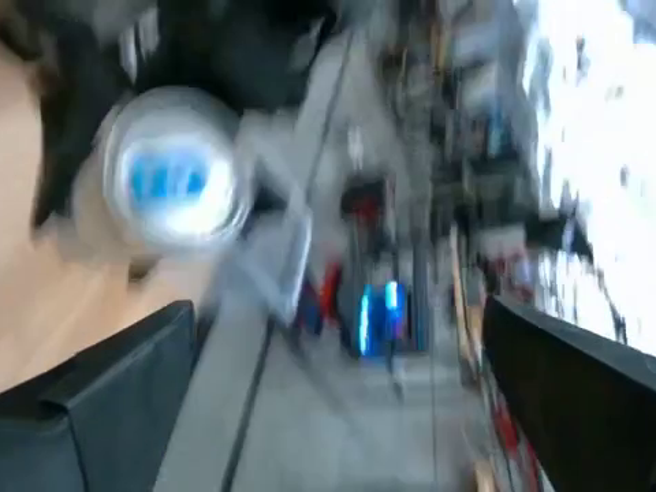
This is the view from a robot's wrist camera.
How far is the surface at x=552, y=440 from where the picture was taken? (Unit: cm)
9 cm
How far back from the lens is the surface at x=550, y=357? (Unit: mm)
85 mm
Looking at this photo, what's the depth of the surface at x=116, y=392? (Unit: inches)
3 in
